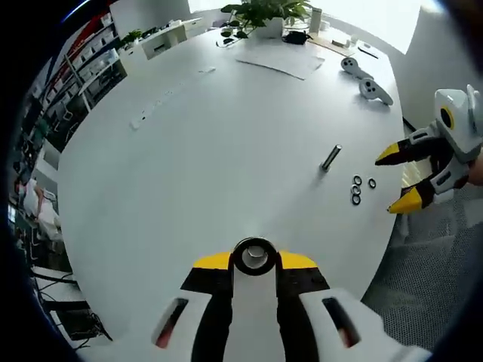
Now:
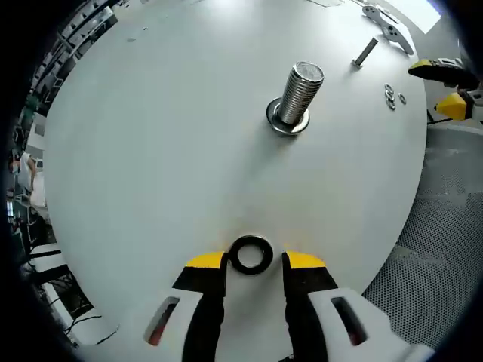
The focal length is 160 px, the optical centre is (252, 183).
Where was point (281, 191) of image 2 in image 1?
[254, 291]
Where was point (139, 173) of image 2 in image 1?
[163, 271]
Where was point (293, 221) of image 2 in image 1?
[263, 306]
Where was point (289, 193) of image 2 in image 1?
[259, 292]
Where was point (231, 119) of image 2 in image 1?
[221, 246]
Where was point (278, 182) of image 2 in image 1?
[252, 286]
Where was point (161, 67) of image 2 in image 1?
[166, 184]
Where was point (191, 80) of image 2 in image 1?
[191, 207]
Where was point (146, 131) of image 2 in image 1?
[165, 244]
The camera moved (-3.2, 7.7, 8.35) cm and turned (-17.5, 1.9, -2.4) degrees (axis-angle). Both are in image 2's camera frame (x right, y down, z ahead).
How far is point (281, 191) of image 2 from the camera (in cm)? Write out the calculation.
Match in image 1: (254, 291)
Lens distortion: too large to triangulate
Depth by eye ~ 12.9 cm
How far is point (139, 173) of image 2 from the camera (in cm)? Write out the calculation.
Match in image 1: (163, 271)
Lens distortion: too large to triangulate
Depth by eye ~ 13.0 cm
